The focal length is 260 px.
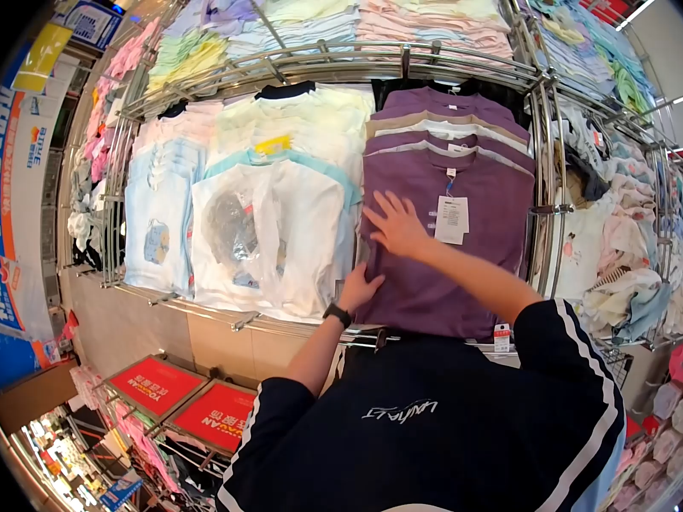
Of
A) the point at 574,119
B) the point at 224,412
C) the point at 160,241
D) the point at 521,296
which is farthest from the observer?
the point at 224,412

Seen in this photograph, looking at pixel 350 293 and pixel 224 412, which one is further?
pixel 224 412

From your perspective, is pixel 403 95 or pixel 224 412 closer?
pixel 403 95

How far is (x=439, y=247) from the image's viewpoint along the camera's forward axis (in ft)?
1.493

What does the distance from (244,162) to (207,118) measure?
283 mm

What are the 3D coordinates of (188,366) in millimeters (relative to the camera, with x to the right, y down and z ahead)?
(-1328, 927, 1820)

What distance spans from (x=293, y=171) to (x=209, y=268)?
0.391 meters

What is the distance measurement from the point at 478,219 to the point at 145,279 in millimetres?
1203

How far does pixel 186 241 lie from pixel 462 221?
2.710 feet

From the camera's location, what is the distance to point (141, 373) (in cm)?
143.2

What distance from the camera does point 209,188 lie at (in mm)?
702

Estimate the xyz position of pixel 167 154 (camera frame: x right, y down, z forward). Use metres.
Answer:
(-0.657, -0.376, 0.762)

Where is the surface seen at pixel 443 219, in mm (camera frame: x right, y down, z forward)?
(253, -93, 611)

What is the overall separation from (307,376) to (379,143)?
21.82 inches

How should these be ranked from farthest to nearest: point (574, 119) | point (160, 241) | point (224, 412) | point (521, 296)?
point (224, 412)
point (160, 241)
point (574, 119)
point (521, 296)

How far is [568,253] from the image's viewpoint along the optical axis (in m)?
0.551

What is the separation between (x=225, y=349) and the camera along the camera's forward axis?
1720 mm

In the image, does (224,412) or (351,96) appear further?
(224,412)

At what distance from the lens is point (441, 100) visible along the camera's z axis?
58.4 cm

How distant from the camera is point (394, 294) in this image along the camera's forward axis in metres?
0.656

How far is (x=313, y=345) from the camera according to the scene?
472 mm

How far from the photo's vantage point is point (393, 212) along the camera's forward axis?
1.782ft

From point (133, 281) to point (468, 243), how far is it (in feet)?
4.080
